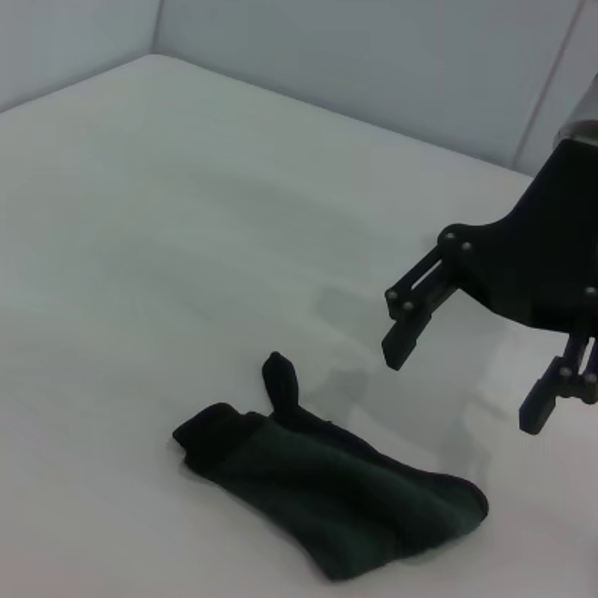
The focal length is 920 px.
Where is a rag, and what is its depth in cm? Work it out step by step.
Location: (338, 491)
Edge pixels: (212, 404), (427, 549)
Size in pixels = √((427 − 212)² + (549 − 404)²) = 259 px
True size ≈ 11.4 cm
Depth = focal length × true size / size in pixels = 920 × 11.4 / 259 = 40.5 cm
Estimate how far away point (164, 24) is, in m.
0.971
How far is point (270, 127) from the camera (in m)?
0.866
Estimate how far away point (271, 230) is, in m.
0.678
